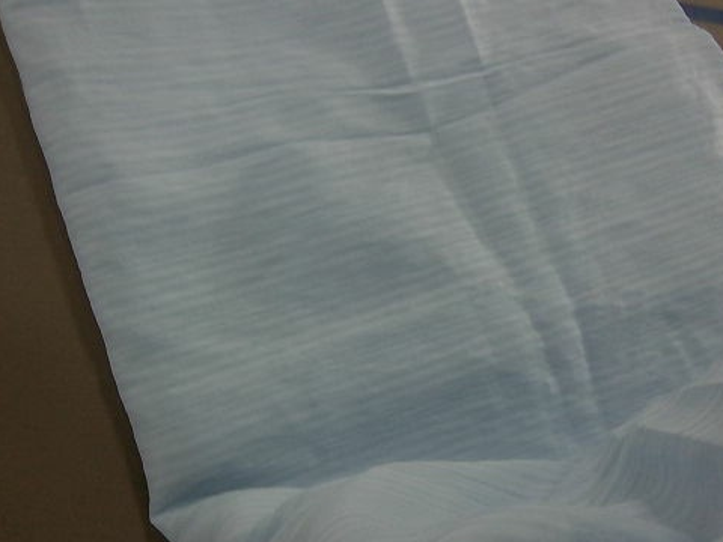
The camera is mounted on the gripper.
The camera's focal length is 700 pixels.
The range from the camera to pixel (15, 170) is 31.4 cm.
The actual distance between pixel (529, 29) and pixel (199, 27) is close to 17.5 cm.
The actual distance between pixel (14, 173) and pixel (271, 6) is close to 14.8 cm.
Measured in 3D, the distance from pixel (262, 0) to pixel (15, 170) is 14.5 cm.
